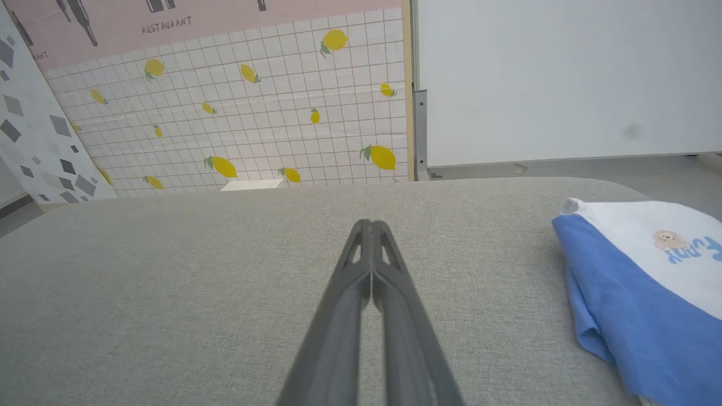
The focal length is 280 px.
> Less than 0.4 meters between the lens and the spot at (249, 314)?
Yes.
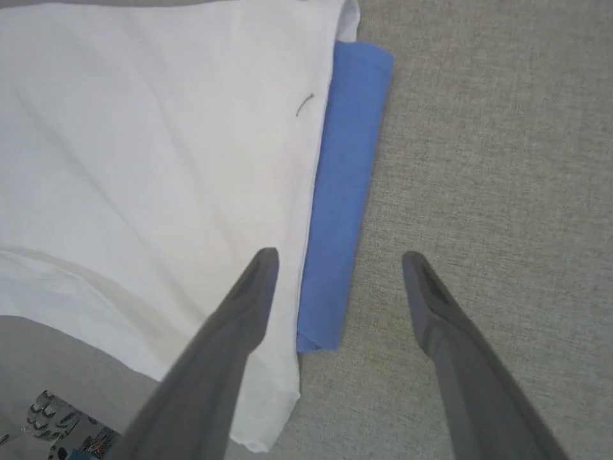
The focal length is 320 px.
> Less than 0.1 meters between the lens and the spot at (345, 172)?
No.
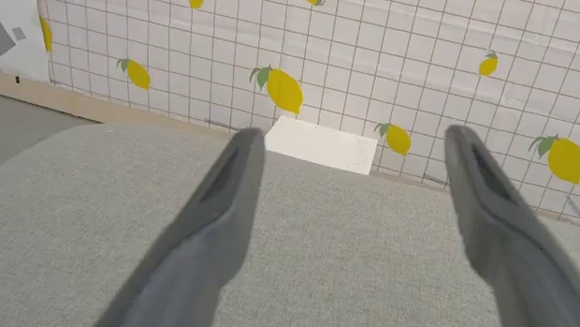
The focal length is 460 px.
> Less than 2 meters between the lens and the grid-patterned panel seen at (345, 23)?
Yes.
